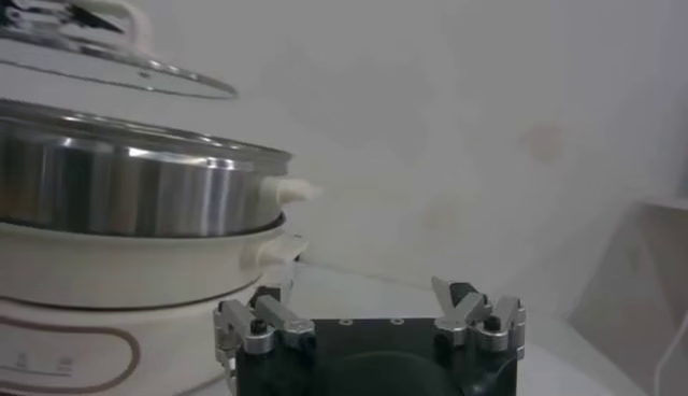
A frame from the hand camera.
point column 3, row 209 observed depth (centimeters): 22.9
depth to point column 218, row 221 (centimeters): 28.8
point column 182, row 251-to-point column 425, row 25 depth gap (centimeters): 37.5
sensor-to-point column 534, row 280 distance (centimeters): 67.3
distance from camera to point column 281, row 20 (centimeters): 68.3
